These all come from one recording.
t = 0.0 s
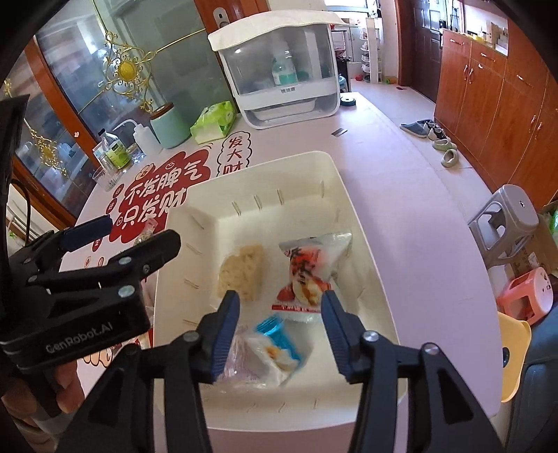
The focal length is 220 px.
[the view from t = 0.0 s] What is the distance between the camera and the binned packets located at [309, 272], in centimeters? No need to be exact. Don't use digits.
Twenty-two centimetres

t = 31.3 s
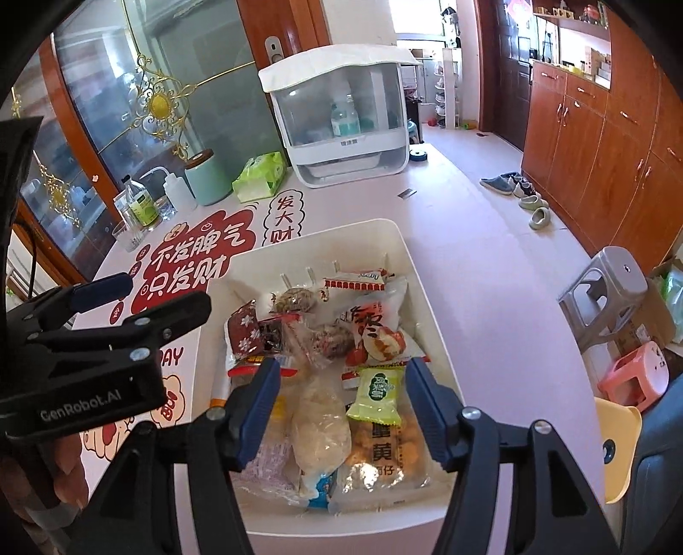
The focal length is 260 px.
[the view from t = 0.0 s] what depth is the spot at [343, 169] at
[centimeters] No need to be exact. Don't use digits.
Thirty-six centimetres

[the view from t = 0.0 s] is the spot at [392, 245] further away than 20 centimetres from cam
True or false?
True

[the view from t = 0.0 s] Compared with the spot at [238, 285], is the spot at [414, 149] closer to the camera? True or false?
False

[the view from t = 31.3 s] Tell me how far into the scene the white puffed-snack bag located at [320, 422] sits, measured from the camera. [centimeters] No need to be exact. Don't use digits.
Twenty-one centimetres

